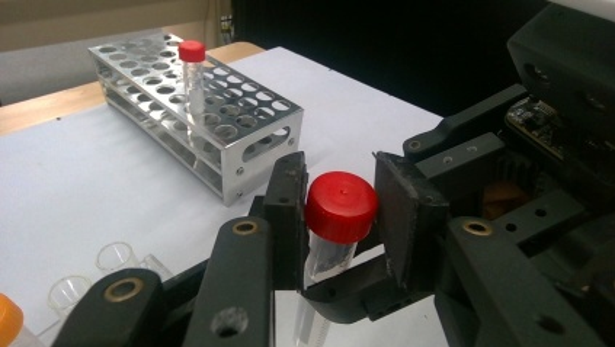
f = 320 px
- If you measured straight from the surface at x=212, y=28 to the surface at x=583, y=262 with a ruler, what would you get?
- Around 76.5in.
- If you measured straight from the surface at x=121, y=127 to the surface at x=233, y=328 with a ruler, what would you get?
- Around 15.8in.
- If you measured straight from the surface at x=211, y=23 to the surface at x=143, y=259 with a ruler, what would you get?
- Around 69.5in.
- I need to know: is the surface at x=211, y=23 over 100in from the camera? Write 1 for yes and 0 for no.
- 0
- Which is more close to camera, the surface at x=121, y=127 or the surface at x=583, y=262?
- The surface at x=583, y=262.
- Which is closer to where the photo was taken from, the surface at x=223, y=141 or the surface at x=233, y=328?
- The surface at x=233, y=328.
